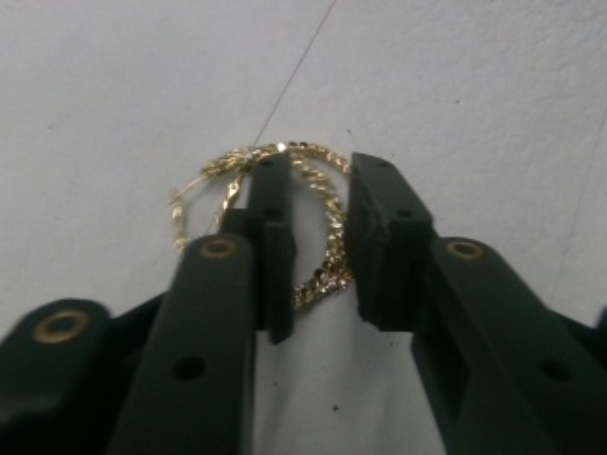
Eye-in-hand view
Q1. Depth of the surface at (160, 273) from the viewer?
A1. 10.4 cm

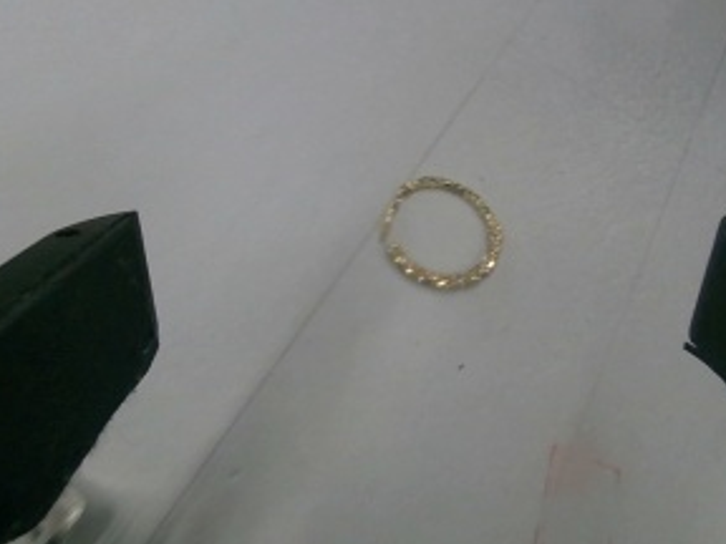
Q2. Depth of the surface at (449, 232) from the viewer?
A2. 19.4 cm

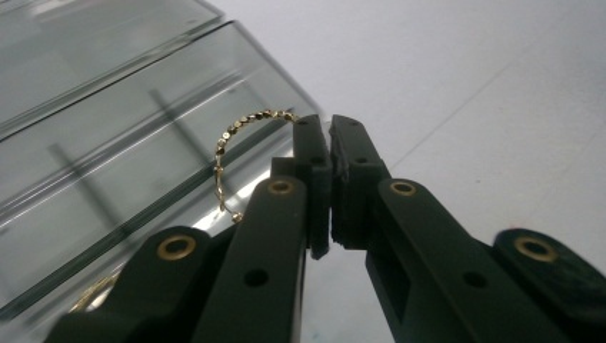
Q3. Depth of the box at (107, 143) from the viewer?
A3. 19.0 cm

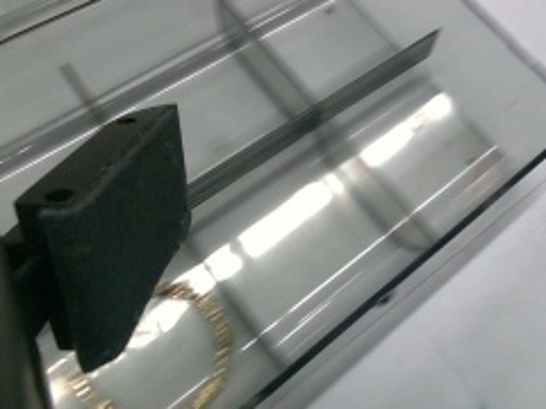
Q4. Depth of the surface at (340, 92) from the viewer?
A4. 17.6 cm

